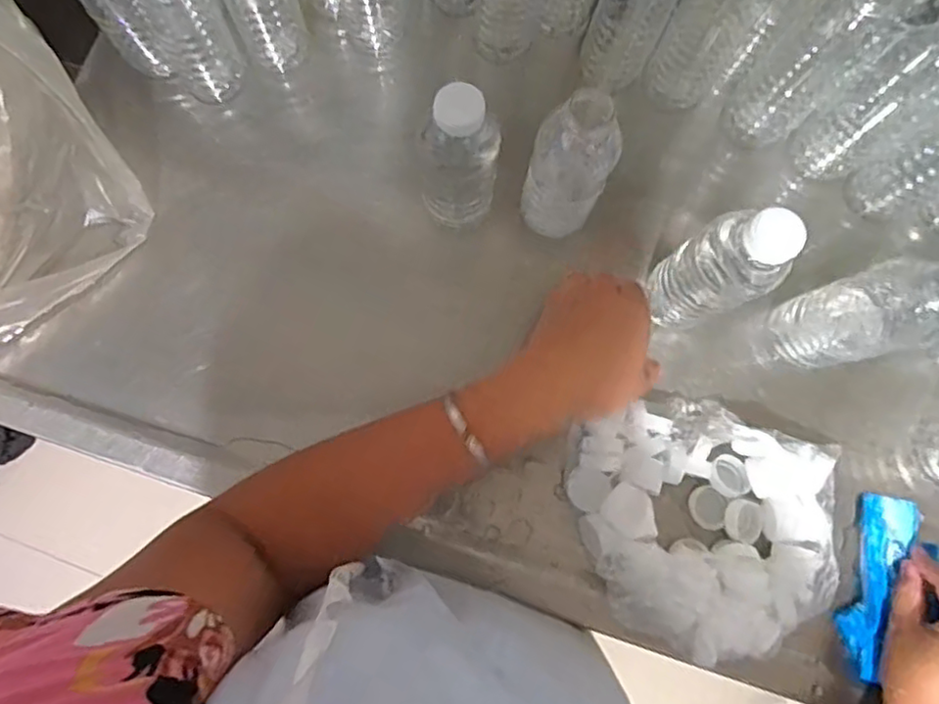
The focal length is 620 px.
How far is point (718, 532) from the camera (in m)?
0.435
